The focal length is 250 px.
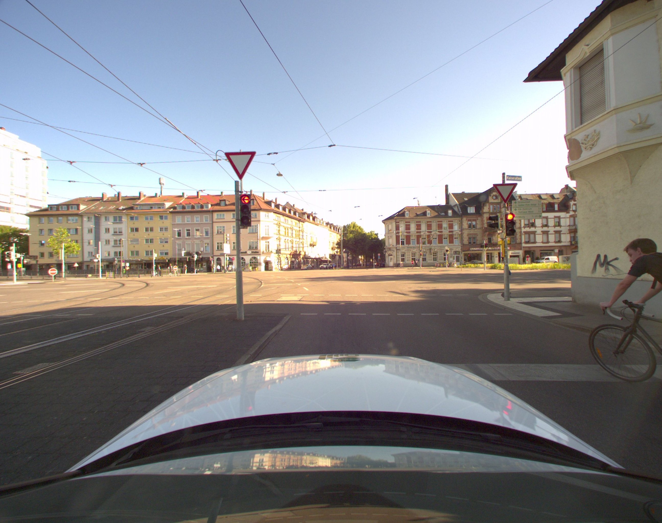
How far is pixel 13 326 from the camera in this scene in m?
5.93

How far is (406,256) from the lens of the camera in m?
57.4

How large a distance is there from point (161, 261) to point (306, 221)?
1558 inches

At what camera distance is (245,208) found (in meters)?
6.32

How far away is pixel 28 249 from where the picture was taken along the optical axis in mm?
61457

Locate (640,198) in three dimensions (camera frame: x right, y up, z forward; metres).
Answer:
(7.32, 1.45, 5.96)

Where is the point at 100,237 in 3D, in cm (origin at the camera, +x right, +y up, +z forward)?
(-5563, 532, 5861)

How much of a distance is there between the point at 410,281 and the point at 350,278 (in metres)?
5.09

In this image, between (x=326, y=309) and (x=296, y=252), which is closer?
(x=326, y=309)

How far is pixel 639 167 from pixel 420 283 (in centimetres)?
1032

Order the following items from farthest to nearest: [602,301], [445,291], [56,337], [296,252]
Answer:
[296,252]
[445,291]
[56,337]
[602,301]

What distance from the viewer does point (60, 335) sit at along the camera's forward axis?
5139mm

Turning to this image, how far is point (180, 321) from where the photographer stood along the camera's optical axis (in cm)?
616

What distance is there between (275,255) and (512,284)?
52.7m

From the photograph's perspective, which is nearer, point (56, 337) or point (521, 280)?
point (56, 337)

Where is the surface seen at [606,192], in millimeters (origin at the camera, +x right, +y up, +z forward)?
(7346, 1795, 6712)

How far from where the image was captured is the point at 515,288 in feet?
39.4

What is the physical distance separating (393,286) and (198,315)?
10289 millimetres

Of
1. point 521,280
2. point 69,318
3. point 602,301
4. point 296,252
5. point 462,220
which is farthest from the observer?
point 296,252

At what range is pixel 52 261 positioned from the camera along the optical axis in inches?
2317

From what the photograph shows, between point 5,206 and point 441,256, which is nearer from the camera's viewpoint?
point 441,256

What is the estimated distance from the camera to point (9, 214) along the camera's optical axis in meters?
73.9

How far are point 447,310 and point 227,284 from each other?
1477 centimetres
